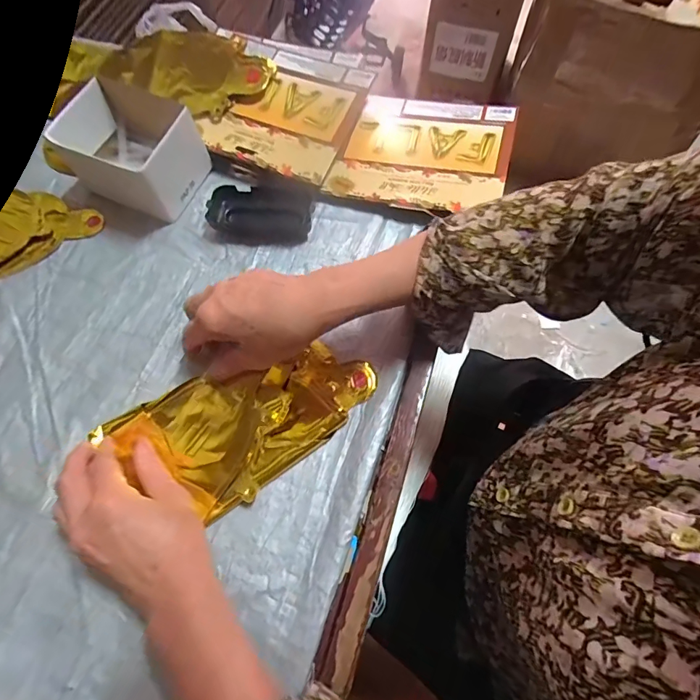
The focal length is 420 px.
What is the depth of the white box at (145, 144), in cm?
45.8
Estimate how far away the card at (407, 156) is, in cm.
47.7
